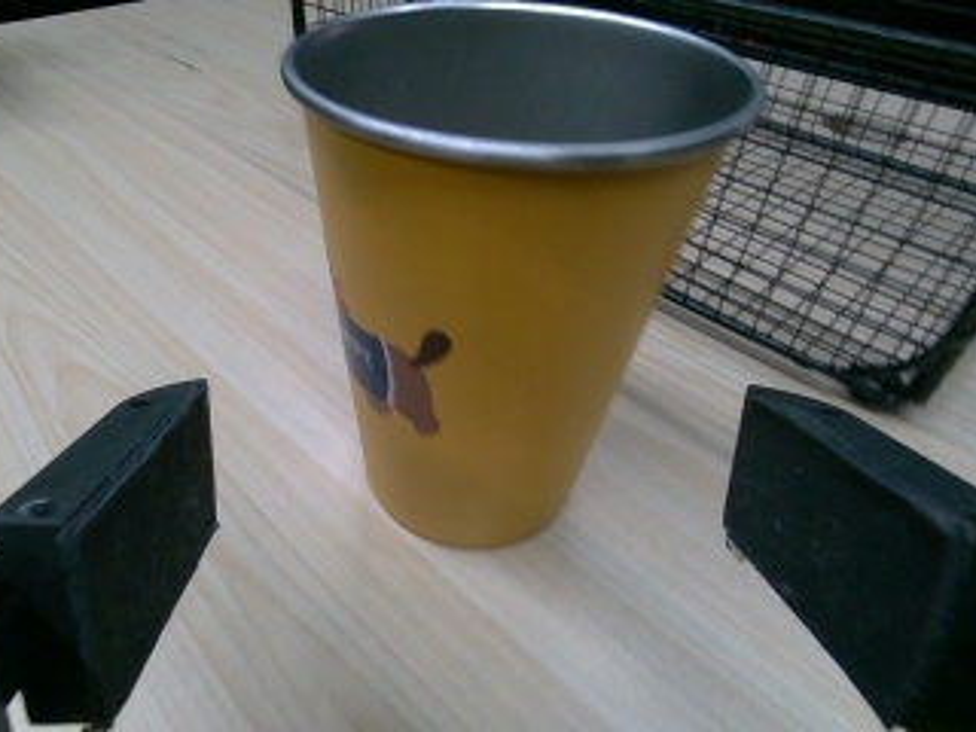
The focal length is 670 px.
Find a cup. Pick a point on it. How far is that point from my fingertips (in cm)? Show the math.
Where the fingertips would meet: pixel (457, 404), depth ≈ 11.2 cm
Cup: pixel (526, 126), depth ≈ 16.4 cm
Ahead = object depth − fingertip depth = 16.4 − 11.2 = 5.2 cm
Right of the fingertips ≈ 2.1 cm
Down from the fingertips ≈ -6.6 cm
Distance = √(ahead² + right² + down²) = √(5.2² + 2.1² + (-6.6)²) = 8.7 cm
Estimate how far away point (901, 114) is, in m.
0.414
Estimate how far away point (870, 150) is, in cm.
37.0
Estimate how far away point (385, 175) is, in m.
0.105
